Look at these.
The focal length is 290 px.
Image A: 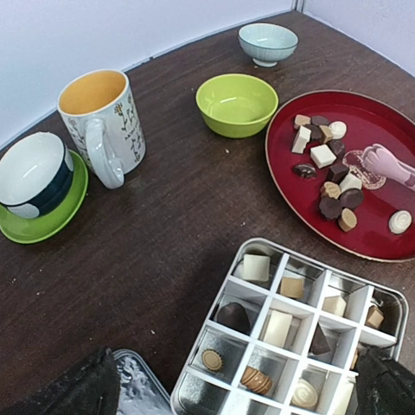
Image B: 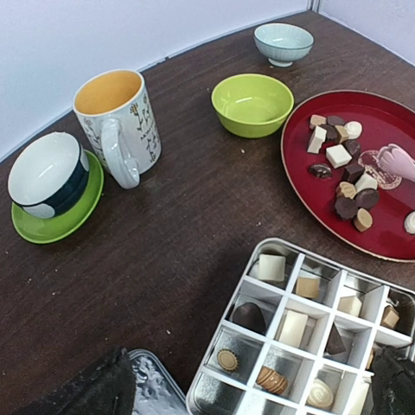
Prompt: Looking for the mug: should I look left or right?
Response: left

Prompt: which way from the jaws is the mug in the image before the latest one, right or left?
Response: left

